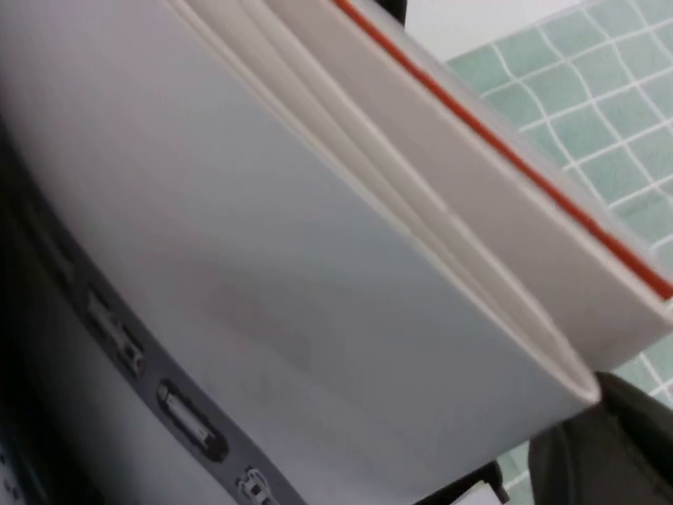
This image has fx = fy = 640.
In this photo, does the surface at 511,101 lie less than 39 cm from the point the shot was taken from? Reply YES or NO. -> NO
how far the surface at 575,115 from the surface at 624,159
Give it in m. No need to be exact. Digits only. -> 0.05
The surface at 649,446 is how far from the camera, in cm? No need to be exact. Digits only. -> 9
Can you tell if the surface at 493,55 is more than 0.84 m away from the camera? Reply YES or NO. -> NO
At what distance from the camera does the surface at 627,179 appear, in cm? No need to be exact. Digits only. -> 48
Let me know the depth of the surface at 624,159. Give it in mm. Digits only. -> 485
